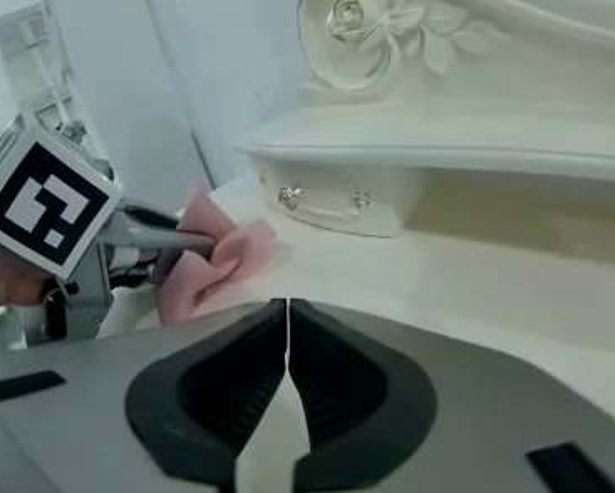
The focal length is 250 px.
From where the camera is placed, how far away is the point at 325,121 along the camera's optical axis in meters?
0.23

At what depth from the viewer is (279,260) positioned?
0.784ft

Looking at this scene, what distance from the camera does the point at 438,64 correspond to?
183 millimetres

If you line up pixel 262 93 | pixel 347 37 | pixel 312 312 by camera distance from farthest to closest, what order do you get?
1. pixel 262 93
2. pixel 347 37
3. pixel 312 312

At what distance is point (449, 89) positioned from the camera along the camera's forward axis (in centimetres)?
19.4

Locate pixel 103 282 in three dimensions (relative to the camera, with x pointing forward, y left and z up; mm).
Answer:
(147, 136, -32)

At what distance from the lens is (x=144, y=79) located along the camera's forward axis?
49.9cm

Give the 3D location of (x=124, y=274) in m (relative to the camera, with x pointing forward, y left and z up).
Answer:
(0.181, 0.145, -0.030)

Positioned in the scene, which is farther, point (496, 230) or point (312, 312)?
point (496, 230)

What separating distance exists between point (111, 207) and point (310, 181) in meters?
0.15

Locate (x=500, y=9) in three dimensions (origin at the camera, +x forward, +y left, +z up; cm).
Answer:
(11.7, -15.9, 16.8)

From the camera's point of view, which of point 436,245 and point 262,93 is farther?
point 262,93

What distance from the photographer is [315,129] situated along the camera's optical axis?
215 mm

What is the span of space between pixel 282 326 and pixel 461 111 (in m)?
0.21

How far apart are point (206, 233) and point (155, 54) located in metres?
0.63

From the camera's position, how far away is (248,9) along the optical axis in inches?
11.12

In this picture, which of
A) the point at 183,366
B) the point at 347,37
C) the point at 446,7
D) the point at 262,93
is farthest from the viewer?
the point at 262,93

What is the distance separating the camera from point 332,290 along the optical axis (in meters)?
0.20

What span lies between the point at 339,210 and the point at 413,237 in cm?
6.8

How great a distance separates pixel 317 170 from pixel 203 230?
4.97 inches

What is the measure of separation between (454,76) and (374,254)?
17.9 centimetres

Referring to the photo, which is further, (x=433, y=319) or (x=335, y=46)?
(x=335, y=46)

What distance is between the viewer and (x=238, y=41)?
339 millimetres
